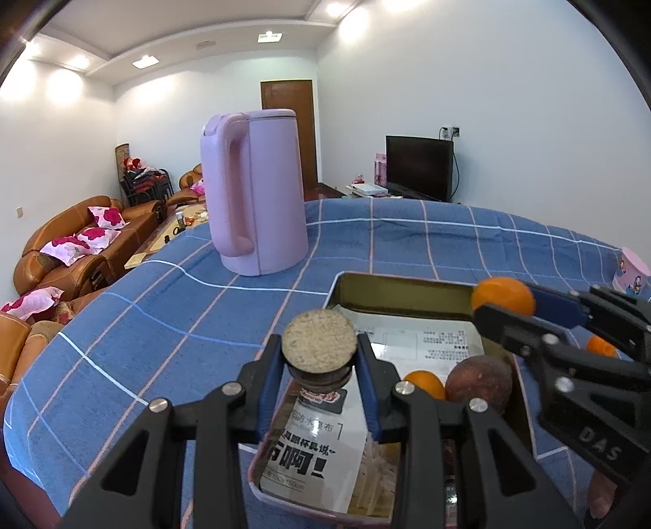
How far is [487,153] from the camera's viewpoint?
112.4 cm

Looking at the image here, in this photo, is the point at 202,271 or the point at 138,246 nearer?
the point at 202,271

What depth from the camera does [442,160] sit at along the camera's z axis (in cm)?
136.2

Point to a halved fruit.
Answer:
[319,345]

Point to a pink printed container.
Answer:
(632, 272)

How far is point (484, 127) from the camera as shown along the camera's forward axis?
3.470 ft

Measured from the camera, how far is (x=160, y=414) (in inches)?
2.30

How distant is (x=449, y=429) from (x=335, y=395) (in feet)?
0.38

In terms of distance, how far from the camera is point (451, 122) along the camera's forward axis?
4.297 ft

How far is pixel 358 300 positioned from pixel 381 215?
198 mm

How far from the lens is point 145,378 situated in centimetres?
17.2

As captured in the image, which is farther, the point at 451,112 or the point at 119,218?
the point at 119,218

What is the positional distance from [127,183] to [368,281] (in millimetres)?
4072

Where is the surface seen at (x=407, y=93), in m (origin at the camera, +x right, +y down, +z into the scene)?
(0.762, -1.588, 1.601)

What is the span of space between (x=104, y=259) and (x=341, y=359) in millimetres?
2155

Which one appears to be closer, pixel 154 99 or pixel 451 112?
pixel 451 112

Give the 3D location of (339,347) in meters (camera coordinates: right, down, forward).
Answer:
(0.009, 0.030, 0.103)

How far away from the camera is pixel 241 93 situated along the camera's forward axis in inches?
121.32

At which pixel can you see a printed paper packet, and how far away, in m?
[310, 451], 0.130 m

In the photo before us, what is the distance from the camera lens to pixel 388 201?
0.40 metres
